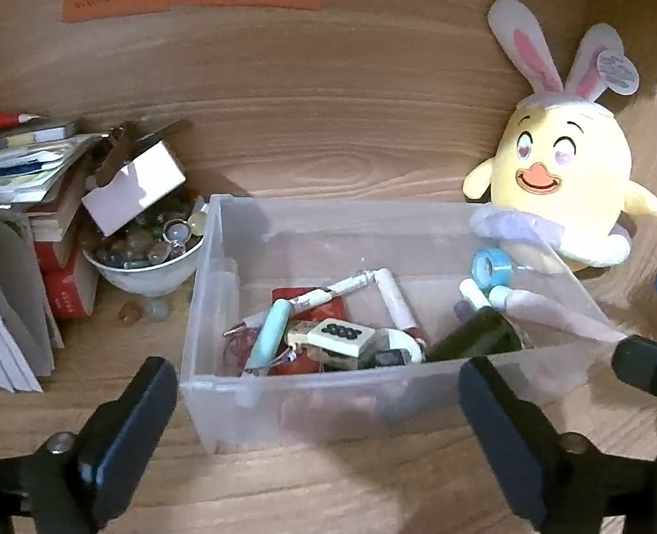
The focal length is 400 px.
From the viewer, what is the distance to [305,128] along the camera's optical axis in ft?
1.107

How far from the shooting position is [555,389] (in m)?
0.236

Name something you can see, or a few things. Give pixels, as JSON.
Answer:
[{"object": "clear bin", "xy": [382, 406]}]

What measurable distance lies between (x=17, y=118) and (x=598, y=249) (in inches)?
19.37

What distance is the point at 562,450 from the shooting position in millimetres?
68

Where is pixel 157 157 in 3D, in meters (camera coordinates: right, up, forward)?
(-0.116, 0.074, 0.243)

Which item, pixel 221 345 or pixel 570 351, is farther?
pixel 221 345

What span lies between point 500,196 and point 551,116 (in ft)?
0.322

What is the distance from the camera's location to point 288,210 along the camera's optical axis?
0.956ft

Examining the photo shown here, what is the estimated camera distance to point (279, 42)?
0.927 ft

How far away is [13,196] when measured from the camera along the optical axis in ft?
0.529

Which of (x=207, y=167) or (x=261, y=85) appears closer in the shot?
(x=261, y=85)

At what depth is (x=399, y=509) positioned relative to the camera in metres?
0.190

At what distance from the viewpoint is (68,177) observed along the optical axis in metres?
0.225

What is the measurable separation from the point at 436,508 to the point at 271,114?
319mm

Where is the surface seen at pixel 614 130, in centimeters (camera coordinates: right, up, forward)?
(27.0, 12.5, 28.3)

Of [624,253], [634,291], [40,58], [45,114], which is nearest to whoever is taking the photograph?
[40,58]

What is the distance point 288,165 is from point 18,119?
245 mm
